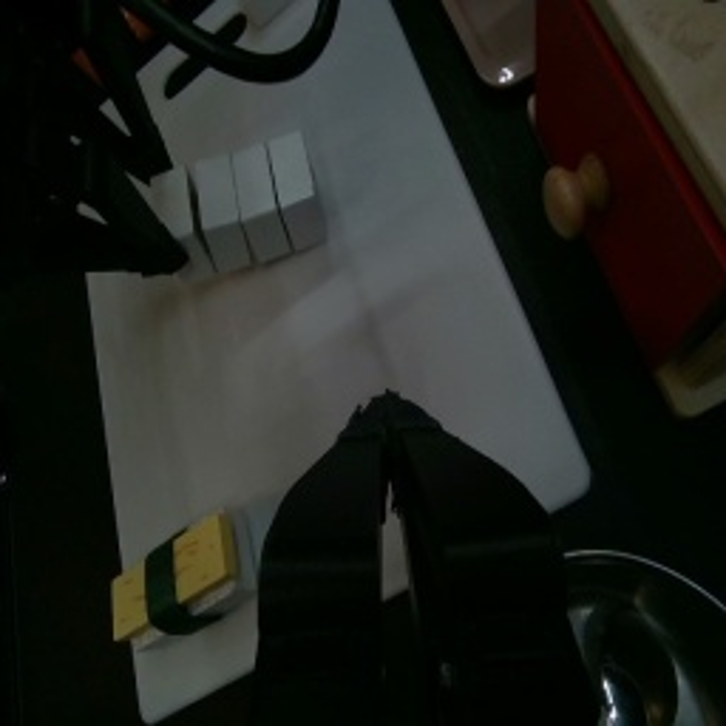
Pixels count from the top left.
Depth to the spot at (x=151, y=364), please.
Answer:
Roughly 0.335 metres.
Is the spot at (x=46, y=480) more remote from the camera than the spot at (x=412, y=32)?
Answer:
Yes
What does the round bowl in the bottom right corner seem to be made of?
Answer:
Shiny metal
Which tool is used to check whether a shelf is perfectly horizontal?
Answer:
A spirit level
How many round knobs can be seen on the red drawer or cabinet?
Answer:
One
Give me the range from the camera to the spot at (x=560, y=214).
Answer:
0.181 metres from the camera.
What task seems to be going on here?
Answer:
A robot seems to be handling pretend food, such as toy sushi, on a white board.
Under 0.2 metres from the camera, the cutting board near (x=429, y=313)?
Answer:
No
